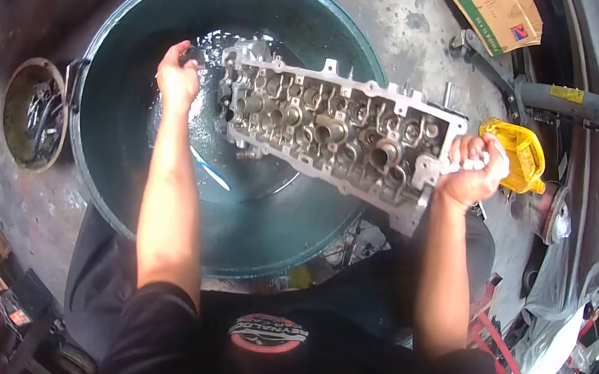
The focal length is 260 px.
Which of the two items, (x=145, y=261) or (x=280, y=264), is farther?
(x=280, y=264)

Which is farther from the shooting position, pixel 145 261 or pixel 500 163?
pixel 145 261

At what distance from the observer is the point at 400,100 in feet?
1.00

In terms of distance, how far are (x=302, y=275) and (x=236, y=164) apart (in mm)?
372

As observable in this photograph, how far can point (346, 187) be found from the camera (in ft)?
1.28

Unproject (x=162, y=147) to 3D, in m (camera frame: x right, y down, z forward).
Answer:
(-0.193, -0.056, 0.324)

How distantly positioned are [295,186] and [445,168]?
42.7 centimetres

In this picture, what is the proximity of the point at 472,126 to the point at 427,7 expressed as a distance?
0.46 meters

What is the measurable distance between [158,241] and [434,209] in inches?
14.56

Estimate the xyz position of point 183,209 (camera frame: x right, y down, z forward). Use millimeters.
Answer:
(-153, 31, 314)

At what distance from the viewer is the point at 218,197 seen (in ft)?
2.13

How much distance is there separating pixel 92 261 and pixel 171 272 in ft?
0.54

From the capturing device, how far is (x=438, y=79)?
2.328 feet

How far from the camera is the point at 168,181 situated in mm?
311

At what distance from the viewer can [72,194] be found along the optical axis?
582mm

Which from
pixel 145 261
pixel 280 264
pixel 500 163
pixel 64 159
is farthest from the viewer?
pixel 64 159

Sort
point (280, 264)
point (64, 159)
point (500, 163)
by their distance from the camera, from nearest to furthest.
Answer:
point (500, 163) < point (280, 264) < point (64, 159)

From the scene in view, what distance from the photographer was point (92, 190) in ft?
1.15

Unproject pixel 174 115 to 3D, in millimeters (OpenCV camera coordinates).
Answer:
(-181, -105, 331)

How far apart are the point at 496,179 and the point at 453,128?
3.32 inches

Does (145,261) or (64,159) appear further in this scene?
(64,159)

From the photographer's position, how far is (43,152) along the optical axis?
44.1 centimetres

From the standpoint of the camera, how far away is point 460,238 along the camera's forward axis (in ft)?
0.95
